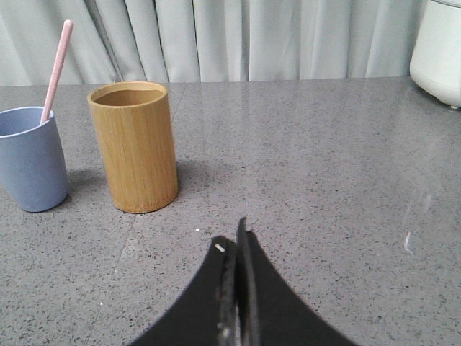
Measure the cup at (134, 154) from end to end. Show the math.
True span: about 14.9 cm
Endpoints: (126, 81), (141, 212)
Apparent span = sqrt((141 - 126)^2 + (212 - 81)^2) = 132 px
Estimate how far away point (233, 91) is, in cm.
74.2
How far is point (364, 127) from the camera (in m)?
0.58
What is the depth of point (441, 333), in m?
0.27
